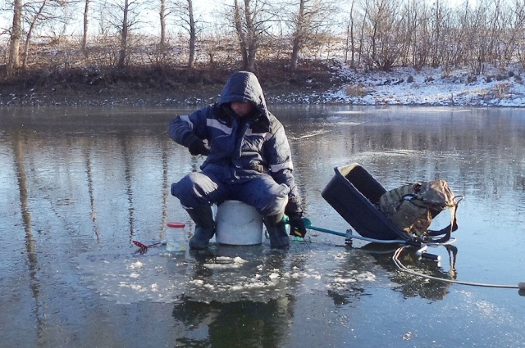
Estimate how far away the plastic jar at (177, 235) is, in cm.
441.4
